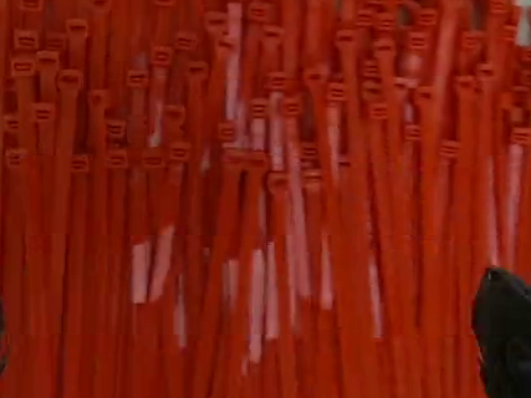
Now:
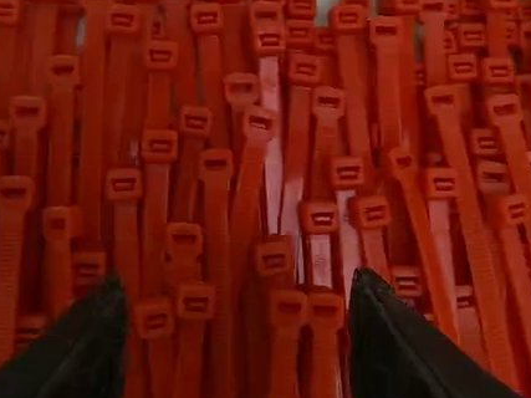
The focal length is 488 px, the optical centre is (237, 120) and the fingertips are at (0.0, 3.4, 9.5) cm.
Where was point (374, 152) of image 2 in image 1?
[298, 68]
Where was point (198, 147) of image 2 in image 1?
[185, 58]
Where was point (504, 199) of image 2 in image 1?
[373, 105]
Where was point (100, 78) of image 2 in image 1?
[123, 9]
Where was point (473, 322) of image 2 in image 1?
[346, 176]
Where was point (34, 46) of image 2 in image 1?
out of view
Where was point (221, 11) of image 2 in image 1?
out of view
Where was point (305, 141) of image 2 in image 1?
[254, 58]
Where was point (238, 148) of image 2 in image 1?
[211, 61]
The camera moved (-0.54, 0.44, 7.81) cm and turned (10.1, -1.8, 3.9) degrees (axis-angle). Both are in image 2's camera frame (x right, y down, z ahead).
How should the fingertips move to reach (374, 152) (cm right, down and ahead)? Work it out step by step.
In image 1: (298, 68)
Lens distortion: small
Without the rotation = (298, 68) rotated by (-10.1, 1.8, -3.9) degrees = (313, 150)
Disparity in x = 313 − 374 = -61 px
Pixels from centre = 313 − 237 = 76 px
Depth = (focal length × move right − pixels from centre × move ahead) ÷ disparity = (488 × (-0.54) − 76 × 7.81) ÷ (-61) = (-263.52 − 593.56) ÷ (-61) = -857.08 ÷ (-61) = 14.1 cm
Right of the camera = (x − centre x) × depth ÷ focal length = (374 − 237) × 14.1 ÷ 488 = 4.0 cm
Down from the camera = (y − centre y) × depth ÷ focal length = (152 − 120) × 14.1 ÷ 488 = 0.9 cm
From the fingertips = (right, down, depth) − fingertips = (4.0, 0.9, 14.1) − (0.0, 3.4, 9.5) = (4.0, -2.5, 4.6) cm
Would closing now pinch that exact spot? no
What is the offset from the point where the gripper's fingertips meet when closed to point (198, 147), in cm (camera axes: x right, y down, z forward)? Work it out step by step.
In image 1: (185, 58)
Lens distortion: small
Without the rotation = (185, 58) rotated by (-10.1, 1.8, -3.9) degrees = (200, 147)
Disparity in x = 200 − 198 = 2 px, too small to triangulate
Depth by eye ≈ 13.3 cm
Right of the camera = (x − centre x) × depth ÷ focal length = (198 − 237) × 13.3 ÷ 488 = -1.1 cm
Down from the camera = (y − centre y) × depth ÷ focal length = (147 − 120) × 13.3 ÷ 488 = 0.7 cm
From the fingertips = (right, down, depth) − fingertips = (-1.1, 0.7, 13.3) − (0.0, 3.4, 9.5) = (-1.1, -2.7, 3.8) cm
Would closing now pinch that exact spot? no
